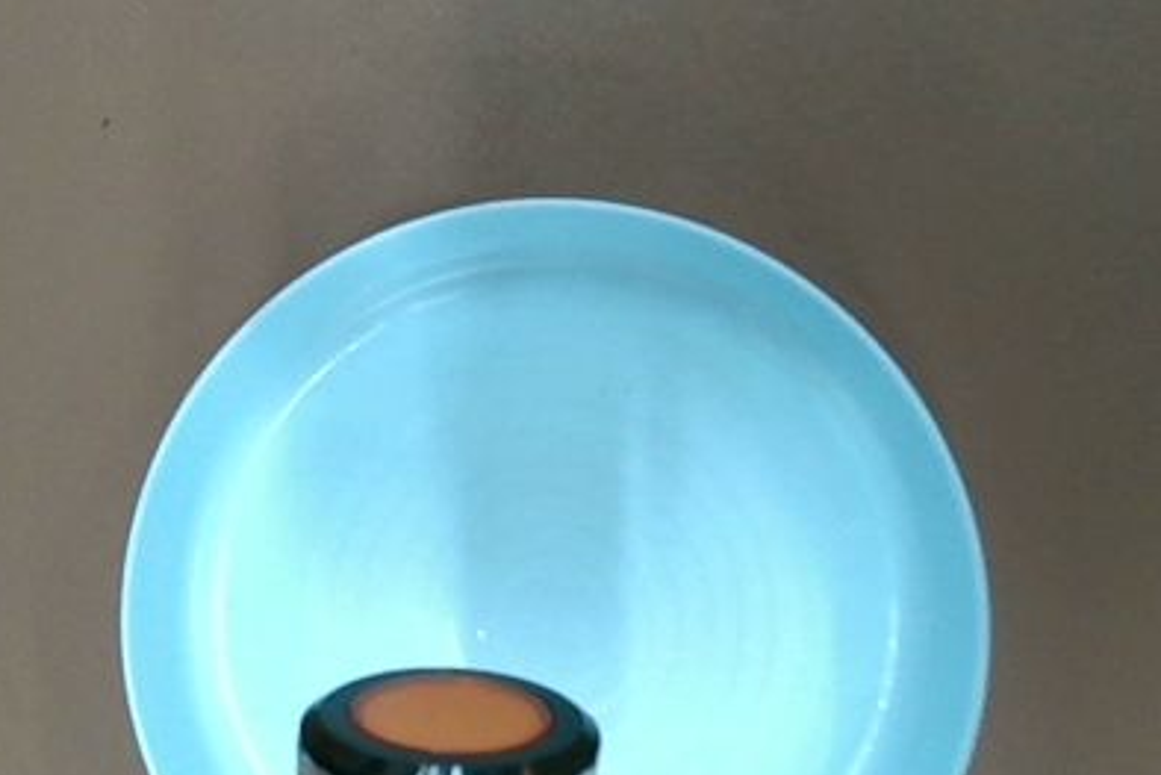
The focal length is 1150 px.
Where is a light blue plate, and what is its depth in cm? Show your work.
Position in the image: (573, 446)
Edge pixels: (141, 504), (984, 625)
Size in pixels = √((984 - 141)² + (625 - 504)²) = 852 px
Real size ≈ 18.3 cm
Distance = focal length × real size / size in pixels = 1150 × 18.3 / 852 = 24.7 cm
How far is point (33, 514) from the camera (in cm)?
26.8
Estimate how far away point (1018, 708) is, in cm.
26.0
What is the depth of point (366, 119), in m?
0.258
